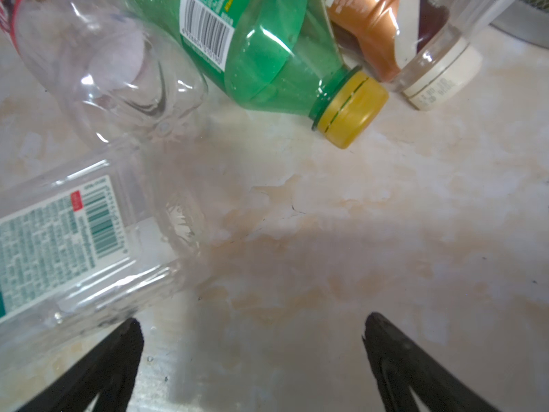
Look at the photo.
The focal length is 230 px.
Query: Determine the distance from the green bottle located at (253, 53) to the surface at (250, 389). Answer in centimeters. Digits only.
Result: 14.4
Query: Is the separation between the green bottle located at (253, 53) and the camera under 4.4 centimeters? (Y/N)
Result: N
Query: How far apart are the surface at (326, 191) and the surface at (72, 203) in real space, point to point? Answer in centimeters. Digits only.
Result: 11.8
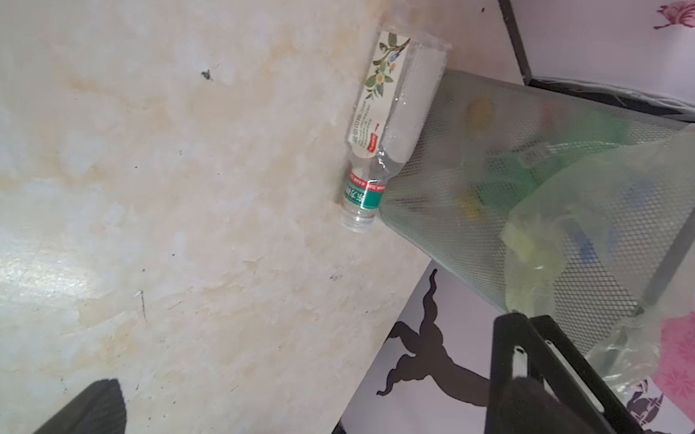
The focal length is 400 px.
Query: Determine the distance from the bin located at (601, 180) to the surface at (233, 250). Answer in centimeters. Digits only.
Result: 32.2
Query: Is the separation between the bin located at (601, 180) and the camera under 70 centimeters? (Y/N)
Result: Y
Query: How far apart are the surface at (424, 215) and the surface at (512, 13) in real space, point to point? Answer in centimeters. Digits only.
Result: 36.8
